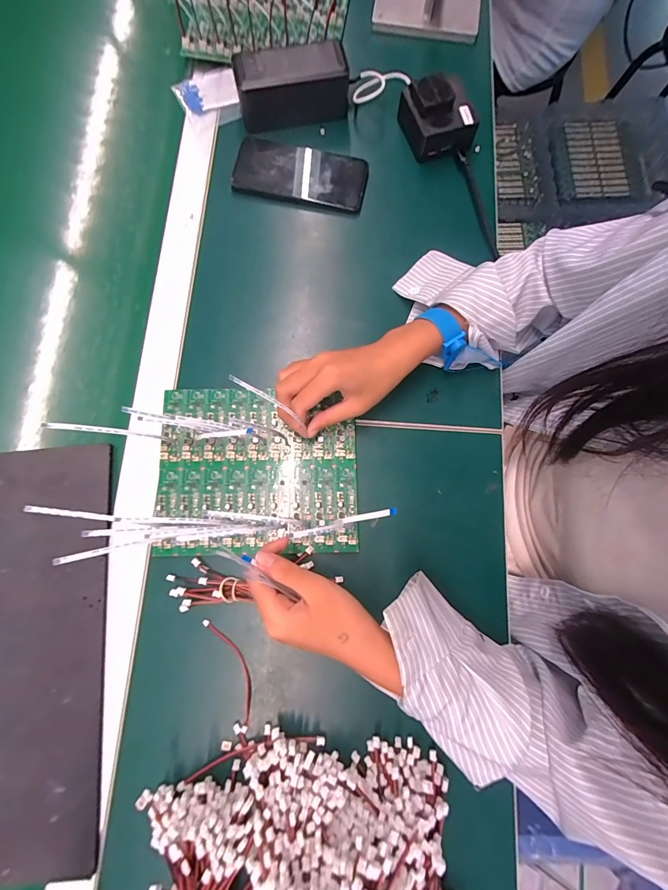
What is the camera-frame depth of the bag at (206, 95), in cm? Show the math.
Opposite edges: (172, 92), (237, 92)
Physical size across the view ~ 8.2 cm
Size in pixels = 237 - 172 = 65 px
Focal length ~ 360 px
Depth = focal length * physical size / size in pixels = 360 * 8.2 / 65 = 45.4 cm
